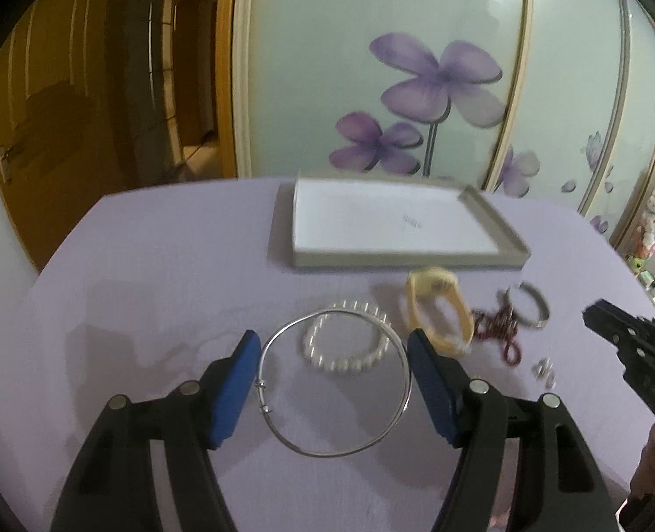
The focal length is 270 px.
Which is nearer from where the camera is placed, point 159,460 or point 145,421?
point 145,421

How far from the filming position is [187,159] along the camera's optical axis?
2530mm

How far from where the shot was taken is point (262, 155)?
710mm

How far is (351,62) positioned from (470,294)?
2.076 ft

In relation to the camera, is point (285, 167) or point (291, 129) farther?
point (285, 167)

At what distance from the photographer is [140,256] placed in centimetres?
26.8

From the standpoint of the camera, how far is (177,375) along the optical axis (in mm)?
174

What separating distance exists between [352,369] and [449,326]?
101mm

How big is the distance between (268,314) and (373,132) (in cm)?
65.3

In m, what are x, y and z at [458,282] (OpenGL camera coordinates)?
(0.142, -0.018, -0.267)

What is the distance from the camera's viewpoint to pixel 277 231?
1.031 ft

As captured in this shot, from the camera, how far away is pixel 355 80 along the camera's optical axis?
0.582 metres

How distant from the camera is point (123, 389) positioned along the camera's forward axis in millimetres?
154

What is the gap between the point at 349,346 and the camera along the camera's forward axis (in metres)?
0.206

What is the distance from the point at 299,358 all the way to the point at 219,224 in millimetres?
208

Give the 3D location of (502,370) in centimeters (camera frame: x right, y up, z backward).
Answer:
(15.5, -9.3, -18.8)

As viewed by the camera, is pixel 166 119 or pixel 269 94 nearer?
pixel 269 94

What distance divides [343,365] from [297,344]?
0.040m

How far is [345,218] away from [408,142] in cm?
53.1

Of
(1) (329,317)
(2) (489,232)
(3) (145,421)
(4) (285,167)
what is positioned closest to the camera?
(3) (145,421)

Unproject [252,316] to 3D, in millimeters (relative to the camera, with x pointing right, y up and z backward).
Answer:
(-65, -43, -223)

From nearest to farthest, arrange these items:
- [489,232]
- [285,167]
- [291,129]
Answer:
[489,232] → [291,129] → [285,167]

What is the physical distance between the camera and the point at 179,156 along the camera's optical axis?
90.98 inches
